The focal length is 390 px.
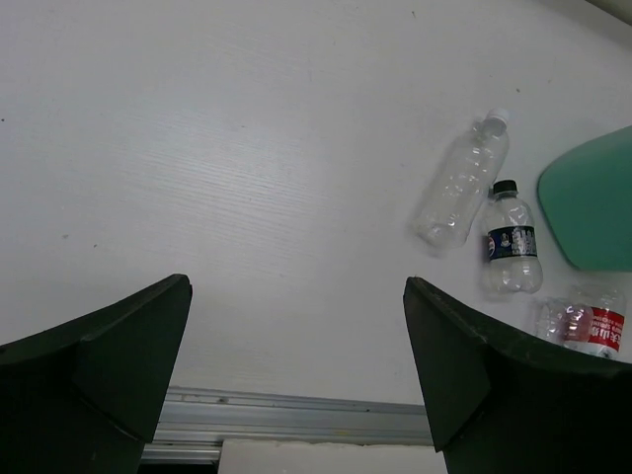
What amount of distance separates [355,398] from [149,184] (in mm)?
340

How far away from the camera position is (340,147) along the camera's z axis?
483 millimetres

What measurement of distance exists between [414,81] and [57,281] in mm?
492

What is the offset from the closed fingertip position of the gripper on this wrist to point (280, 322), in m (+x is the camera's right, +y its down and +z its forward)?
(-0.026, 0.076, 0.292)

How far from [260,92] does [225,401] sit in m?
0.351

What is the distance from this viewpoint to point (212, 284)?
1.378 ft

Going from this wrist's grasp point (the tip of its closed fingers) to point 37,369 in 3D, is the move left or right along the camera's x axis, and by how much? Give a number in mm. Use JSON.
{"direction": "left", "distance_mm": 43}

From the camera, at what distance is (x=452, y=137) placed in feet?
1.780

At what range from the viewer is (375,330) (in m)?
0.480

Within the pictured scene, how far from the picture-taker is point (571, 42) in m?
0.643

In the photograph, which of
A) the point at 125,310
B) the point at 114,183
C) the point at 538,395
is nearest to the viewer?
the point at 538,395

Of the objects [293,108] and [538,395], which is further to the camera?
[293,108]

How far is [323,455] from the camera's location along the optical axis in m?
0.441

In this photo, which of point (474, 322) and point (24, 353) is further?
point (474, 322)

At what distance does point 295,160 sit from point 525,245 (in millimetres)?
315

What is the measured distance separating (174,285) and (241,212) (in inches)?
12.03

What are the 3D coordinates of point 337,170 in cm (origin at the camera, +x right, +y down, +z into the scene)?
(3.5, -8.7, 48.0)

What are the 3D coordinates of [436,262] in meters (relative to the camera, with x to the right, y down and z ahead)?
(0.172, 0.029, 0.519)

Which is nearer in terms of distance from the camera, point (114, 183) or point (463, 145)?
point (114, 183)

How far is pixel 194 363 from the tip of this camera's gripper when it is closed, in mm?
304

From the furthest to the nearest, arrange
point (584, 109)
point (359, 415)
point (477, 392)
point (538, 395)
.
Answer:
1. point (584, 109)
2. point (359, 415)
3. point (477, 392)
4. point (538, 395)

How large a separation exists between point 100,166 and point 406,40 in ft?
1.388

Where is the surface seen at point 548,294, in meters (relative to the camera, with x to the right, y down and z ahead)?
(0.365, 0.082, 0.584)

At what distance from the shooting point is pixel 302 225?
1.507 ft

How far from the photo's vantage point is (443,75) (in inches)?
21.51

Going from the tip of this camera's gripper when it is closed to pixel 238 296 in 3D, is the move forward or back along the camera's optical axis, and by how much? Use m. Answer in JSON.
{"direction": "forward", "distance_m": 0.279}

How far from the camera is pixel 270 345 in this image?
435 mm
